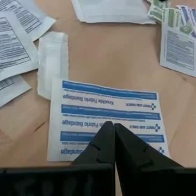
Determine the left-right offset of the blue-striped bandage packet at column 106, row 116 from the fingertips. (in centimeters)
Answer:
0.5 to the left
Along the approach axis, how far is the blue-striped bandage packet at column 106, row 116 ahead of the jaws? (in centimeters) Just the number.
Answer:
1.7
